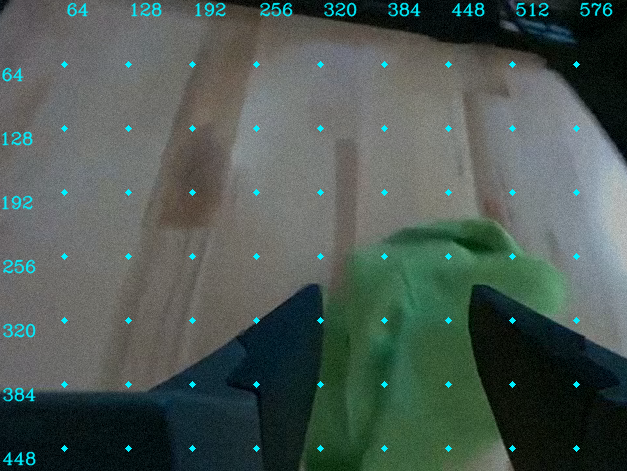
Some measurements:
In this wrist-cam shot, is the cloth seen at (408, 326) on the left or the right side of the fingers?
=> Right
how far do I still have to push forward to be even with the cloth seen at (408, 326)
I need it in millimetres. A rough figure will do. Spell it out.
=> Ninety-two millimetres
